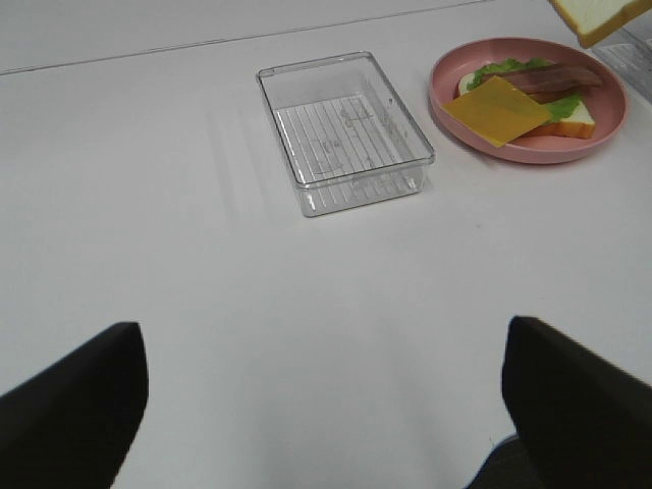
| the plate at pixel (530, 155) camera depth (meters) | 0.50 |
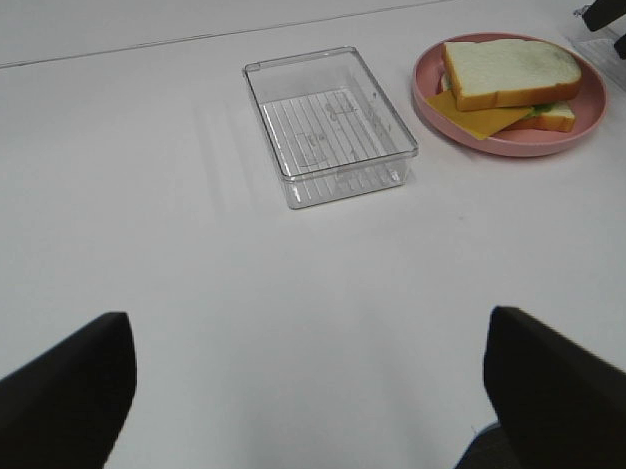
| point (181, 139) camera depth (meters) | 0.54 |
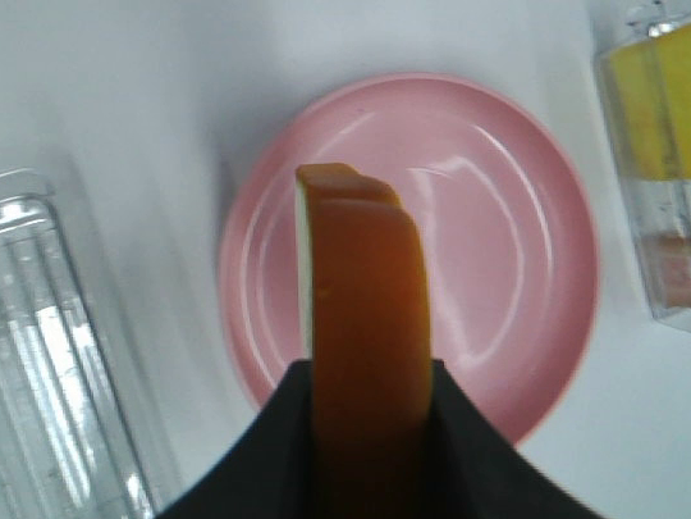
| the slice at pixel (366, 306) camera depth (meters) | 0.09 |
